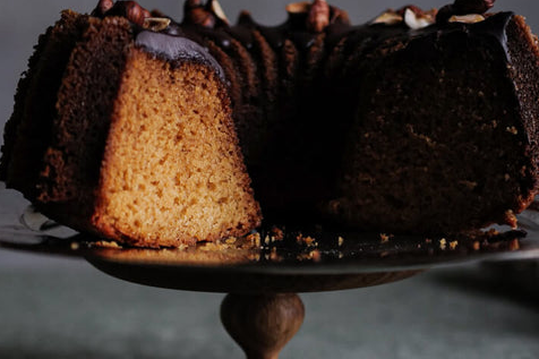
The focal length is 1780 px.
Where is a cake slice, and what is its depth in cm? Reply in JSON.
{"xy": [128, 133], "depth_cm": 76.7}
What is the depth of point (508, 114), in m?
0.76
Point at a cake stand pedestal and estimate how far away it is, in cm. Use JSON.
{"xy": [262, 336], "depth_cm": 79.4}
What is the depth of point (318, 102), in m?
0.82
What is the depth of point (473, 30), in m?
0.76
